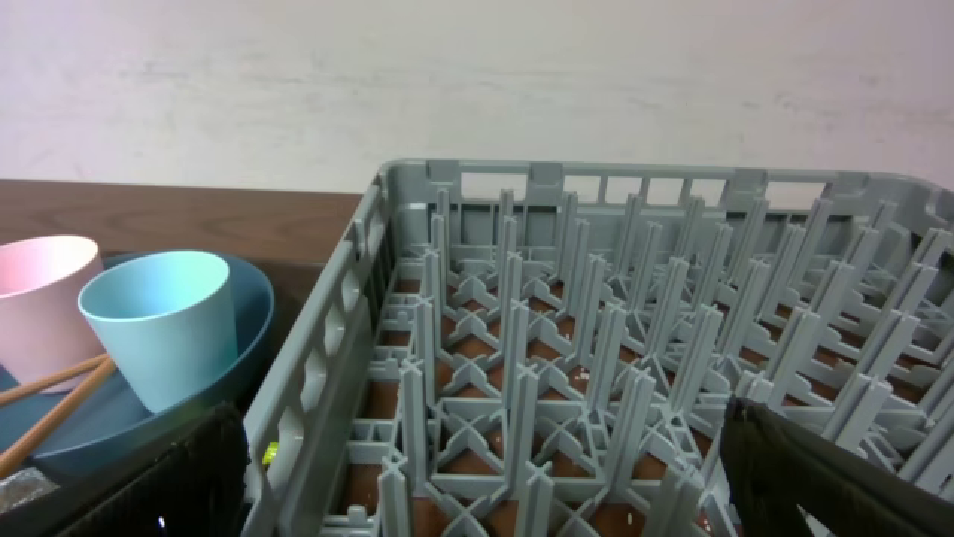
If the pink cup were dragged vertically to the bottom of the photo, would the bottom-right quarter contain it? no
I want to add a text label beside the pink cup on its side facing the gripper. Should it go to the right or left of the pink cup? right
